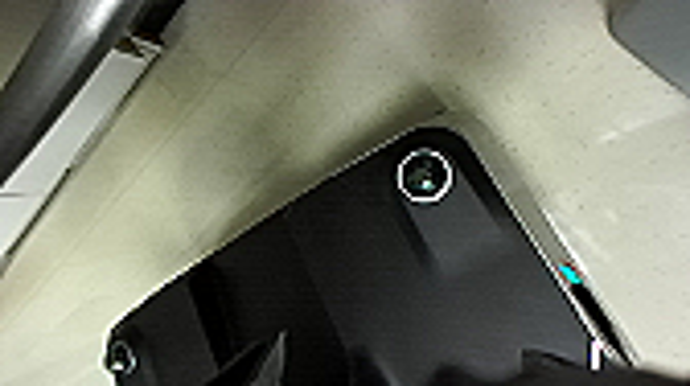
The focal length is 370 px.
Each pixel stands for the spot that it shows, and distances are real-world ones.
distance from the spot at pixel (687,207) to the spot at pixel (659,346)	0.21 meters
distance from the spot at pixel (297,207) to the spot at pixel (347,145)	0.30 meters
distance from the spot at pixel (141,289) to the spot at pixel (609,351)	1.01 meters
